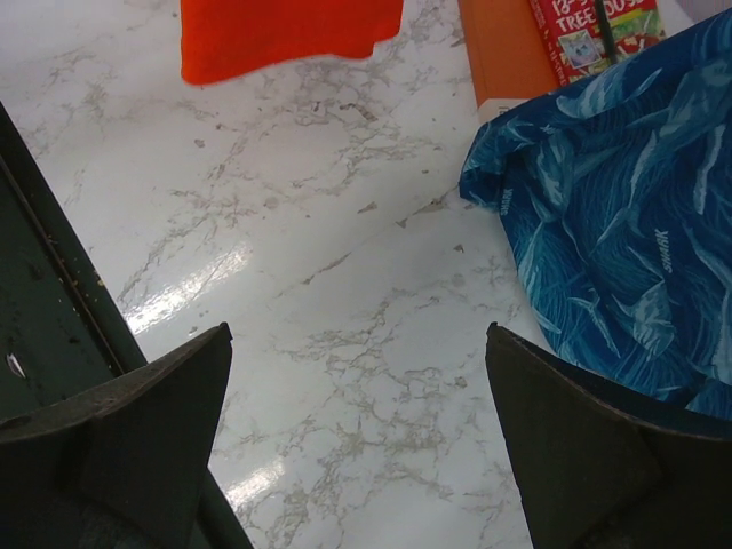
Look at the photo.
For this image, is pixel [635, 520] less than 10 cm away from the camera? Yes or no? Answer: Yes.
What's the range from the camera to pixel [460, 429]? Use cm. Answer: The camera is 40.6 cm from pixel [460, 429].
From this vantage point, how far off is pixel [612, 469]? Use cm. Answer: It's about 7.4 cm away.
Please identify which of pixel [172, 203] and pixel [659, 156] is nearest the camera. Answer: Going with pixel [659, 156].
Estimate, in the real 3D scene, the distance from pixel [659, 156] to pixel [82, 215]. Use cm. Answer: Close to 45.6 cm.
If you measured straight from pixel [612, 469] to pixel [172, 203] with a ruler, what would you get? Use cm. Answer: About 42.4 cm, straight-line.
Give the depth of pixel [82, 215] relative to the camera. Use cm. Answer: Around 41.0 cm.
